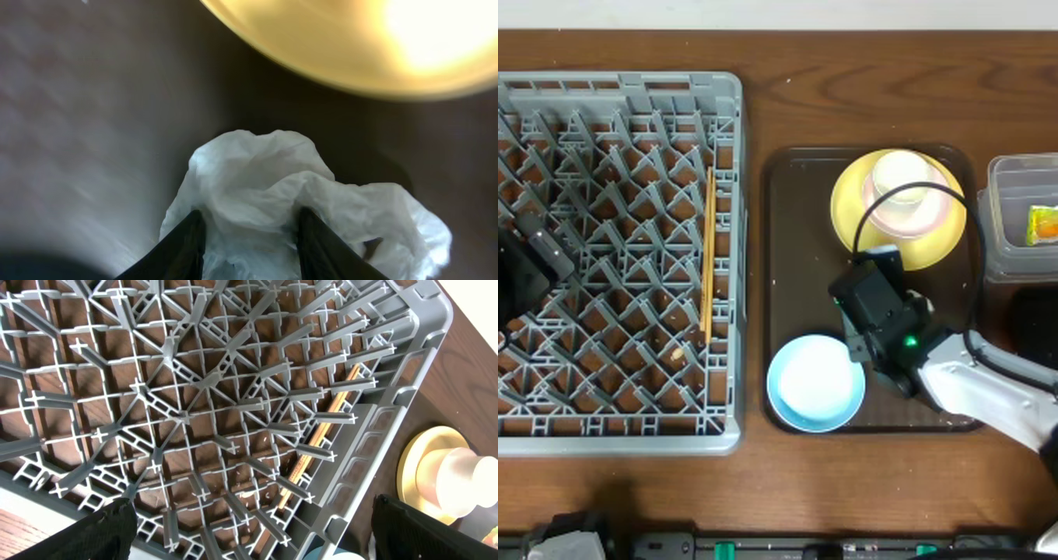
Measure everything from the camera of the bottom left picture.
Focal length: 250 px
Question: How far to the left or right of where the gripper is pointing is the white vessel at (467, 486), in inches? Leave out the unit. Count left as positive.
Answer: -13

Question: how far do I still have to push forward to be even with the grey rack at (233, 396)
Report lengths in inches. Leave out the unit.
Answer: 9

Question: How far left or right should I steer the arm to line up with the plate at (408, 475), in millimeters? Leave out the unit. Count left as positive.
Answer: -267

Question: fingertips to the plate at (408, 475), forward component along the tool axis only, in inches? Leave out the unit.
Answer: 11

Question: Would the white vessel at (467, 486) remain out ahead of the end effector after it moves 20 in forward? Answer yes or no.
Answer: no

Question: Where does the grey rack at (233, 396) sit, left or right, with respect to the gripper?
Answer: left

